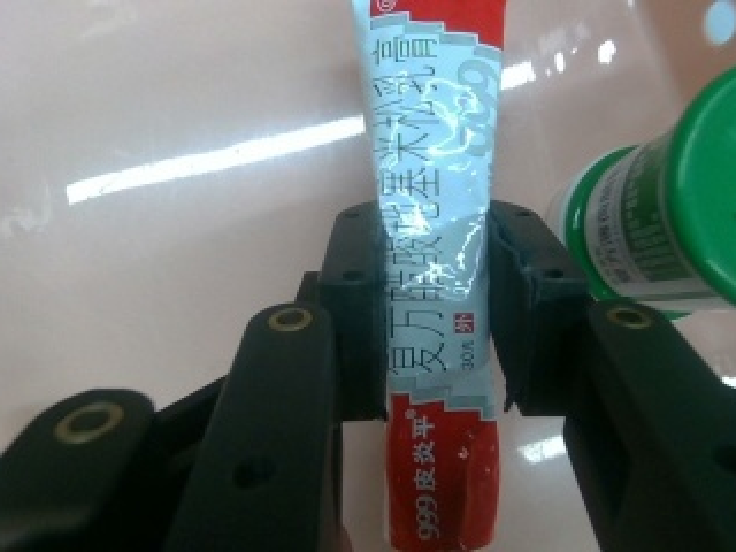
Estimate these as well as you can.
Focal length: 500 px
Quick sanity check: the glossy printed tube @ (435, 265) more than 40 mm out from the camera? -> Yes
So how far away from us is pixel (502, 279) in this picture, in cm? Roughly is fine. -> 9
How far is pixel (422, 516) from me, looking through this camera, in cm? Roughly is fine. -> 9
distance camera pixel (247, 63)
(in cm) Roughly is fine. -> 13
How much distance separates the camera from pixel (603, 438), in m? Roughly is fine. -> 0.07
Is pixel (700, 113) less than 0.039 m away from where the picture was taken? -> No
